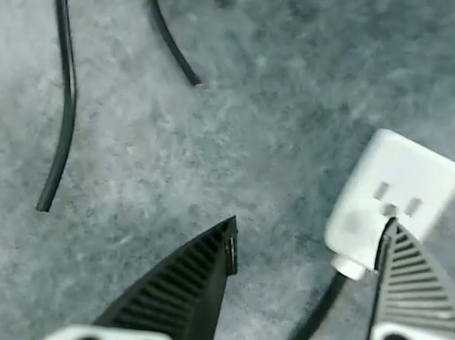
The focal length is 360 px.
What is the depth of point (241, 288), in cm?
16.0
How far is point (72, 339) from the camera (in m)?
0.07
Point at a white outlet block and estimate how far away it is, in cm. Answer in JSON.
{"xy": [401, 180], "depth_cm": 13.5}
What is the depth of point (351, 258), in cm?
14.4
